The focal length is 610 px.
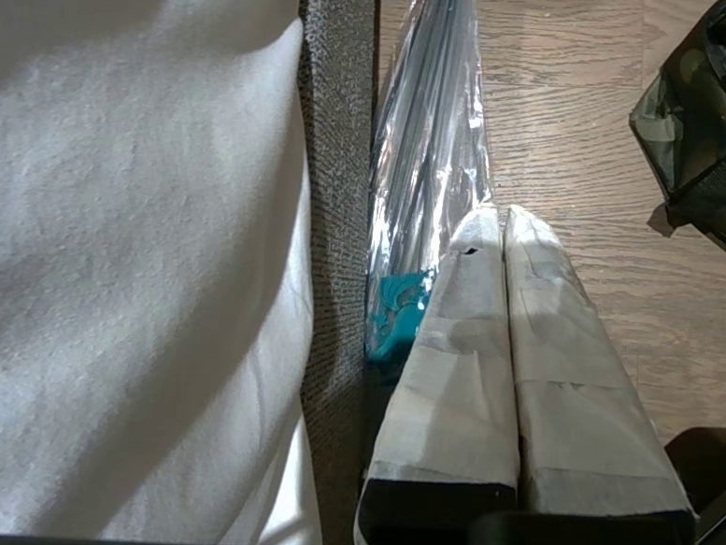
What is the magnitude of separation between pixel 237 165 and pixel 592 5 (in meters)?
0.518

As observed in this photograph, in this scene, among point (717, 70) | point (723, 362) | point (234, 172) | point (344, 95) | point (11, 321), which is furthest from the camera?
point (723, 362)

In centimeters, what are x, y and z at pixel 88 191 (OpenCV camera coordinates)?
(-5.4, -1.6, 12.7)

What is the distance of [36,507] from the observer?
0.110 m

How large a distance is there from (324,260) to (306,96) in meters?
0.084

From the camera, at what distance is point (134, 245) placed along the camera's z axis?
0.454ft

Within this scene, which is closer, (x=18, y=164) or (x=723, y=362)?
(x=18, y=164)

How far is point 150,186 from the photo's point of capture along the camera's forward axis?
0.148 meters

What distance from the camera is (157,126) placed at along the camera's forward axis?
0.156 meters

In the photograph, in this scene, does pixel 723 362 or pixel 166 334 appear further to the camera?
pixel 723 362

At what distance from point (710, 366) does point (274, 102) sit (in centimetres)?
51.7

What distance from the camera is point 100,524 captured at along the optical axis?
137 mm

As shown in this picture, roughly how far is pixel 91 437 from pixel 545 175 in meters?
0.526

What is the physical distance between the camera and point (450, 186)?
545mm

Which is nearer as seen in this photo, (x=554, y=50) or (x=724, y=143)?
(x=724, y=143)

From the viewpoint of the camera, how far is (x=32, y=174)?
0.114 meters

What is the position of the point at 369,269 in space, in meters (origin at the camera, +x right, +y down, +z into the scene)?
(0.008, -0.002, 0.530)

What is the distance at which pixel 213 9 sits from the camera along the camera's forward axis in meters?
0.190

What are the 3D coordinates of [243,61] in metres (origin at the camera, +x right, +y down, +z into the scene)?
(-0.041, -0.074, 0.216)

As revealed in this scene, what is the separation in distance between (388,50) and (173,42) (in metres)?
0.471

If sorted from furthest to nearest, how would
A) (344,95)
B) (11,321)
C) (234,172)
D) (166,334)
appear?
(344,95) → (234,172) → (166,334) → (11,321)

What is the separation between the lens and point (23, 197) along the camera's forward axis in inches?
4.38

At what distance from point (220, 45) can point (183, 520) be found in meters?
0.141
